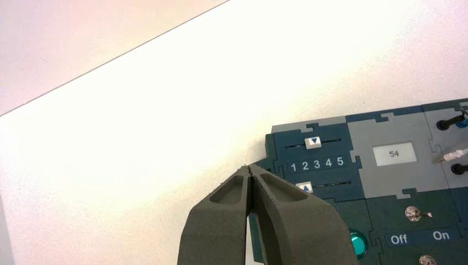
Keeping the camera still, which direction would the small display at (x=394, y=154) have to move to be centred left-to-right in the image? Select left or right.
A. left
B. right
A.
To place the small display at the green button, would a person move it down or up in the picture?
A. down
B. up
A.
Is the width of the small display under 5.4 cm?
A. No
B. Yes
B.
